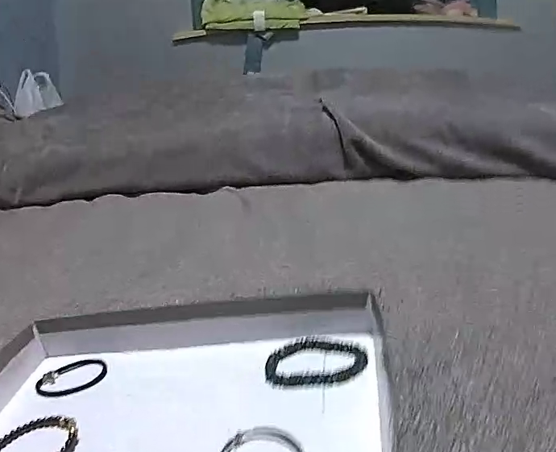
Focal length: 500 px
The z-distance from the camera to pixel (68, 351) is 39.2cm.
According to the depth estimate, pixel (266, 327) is 36.1cm from the camera.
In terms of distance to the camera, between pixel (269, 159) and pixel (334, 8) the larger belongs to pixel (334, 8).
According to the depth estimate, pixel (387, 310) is 38.8cm from the camera.
